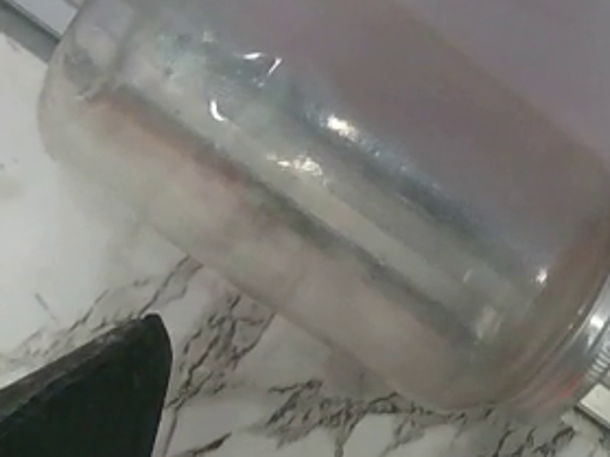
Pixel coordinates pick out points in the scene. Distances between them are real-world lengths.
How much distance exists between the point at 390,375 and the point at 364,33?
0.251 ft

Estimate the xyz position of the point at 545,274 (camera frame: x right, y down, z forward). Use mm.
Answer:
(51, 10, 177)

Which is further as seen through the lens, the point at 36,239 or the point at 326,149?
the point at 36,239

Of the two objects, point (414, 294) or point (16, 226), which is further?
point (16, 226)

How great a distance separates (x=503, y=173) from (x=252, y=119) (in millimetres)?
53

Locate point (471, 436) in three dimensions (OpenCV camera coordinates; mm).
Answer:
(44, 55, 224)

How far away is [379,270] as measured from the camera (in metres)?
0.18

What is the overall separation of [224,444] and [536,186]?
0.10 m

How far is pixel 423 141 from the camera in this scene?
18.0 cm

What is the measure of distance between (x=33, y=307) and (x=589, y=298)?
131 mm

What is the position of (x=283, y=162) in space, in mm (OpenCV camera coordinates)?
(-4, -13, 180)

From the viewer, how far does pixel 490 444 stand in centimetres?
22.5

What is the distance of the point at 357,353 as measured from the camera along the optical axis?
0.655ft

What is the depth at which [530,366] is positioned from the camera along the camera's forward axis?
17.9cm

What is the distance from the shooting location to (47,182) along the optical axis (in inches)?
8.83

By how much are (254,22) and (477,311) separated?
0.08 metres

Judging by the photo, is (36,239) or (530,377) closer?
(530,377)

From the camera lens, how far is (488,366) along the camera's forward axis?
182 millimetres

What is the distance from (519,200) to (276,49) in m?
0.06

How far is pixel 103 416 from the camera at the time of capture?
0.13 meters

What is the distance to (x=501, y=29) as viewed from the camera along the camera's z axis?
16.9cm
